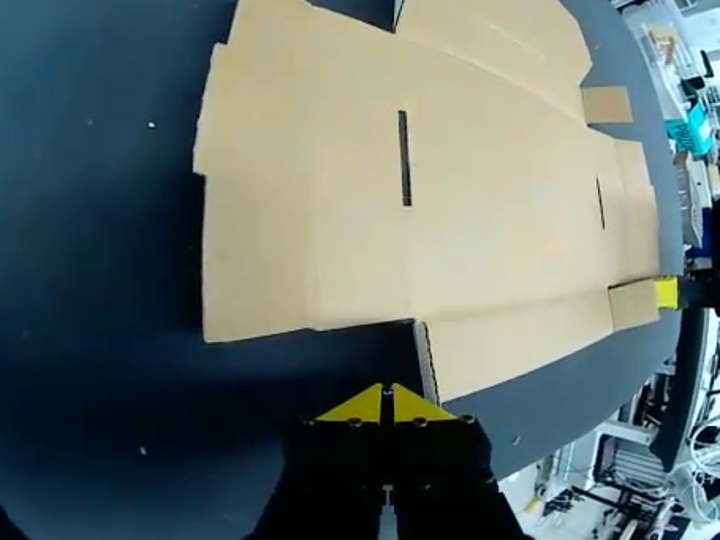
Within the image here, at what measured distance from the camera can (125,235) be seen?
90 millimetres

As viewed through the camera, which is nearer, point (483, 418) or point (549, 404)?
point (483, 418)

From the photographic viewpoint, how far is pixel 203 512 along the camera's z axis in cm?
9.5

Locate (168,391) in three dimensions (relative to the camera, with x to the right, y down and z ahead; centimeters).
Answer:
(-6.6, 4.1, 9.5)

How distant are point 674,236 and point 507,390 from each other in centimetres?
48.7

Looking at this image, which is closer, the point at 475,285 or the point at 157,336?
the point at 157,336

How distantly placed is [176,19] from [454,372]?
0.639ft

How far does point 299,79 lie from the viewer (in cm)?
11.1

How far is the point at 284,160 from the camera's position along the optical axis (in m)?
0.106

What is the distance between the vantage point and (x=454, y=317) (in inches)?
5.62

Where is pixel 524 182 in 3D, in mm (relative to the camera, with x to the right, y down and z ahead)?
(92, -50, 168)

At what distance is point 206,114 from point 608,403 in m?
0.355

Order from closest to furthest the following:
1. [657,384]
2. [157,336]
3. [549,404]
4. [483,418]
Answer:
[157,336]
[483,418]
[549,404]
[657,384]

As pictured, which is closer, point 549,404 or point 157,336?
point 157,336

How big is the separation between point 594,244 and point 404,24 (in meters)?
0.199

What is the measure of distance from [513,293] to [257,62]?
15.7 centimetres

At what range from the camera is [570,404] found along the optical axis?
19.4 centimetres

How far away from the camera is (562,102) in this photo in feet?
0.643

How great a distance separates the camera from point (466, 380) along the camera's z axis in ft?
0.467

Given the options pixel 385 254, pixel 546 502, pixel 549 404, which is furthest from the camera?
pixel 546 502

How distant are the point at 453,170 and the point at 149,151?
0.127m

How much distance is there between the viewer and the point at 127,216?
9.1 centimetres

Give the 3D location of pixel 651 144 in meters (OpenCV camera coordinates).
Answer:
(0.413, -0.182, 0.317)
